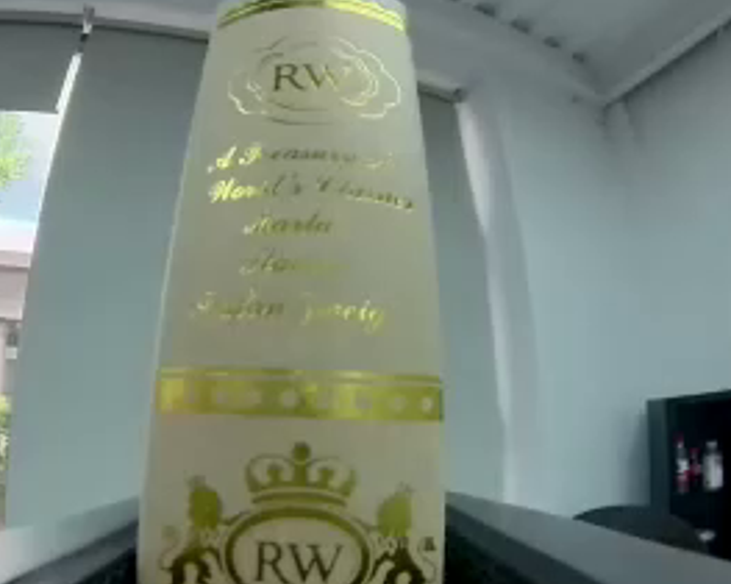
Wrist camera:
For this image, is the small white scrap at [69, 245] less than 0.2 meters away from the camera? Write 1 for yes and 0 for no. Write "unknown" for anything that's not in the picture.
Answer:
unknown
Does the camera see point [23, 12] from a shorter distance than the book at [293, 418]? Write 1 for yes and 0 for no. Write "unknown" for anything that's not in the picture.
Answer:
0
